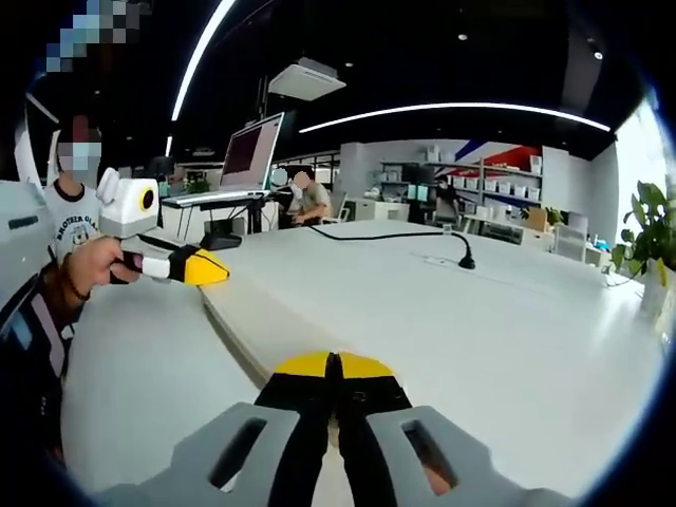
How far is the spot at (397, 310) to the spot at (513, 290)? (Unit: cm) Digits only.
23.2
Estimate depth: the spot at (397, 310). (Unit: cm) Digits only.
24.1
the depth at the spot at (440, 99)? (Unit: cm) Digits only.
287.1
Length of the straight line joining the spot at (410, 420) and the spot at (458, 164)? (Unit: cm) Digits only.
536.1
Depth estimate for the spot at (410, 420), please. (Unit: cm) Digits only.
5.0
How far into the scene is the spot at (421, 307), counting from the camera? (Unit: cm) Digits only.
24.6
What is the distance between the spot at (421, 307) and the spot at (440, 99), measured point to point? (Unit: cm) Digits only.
415.8
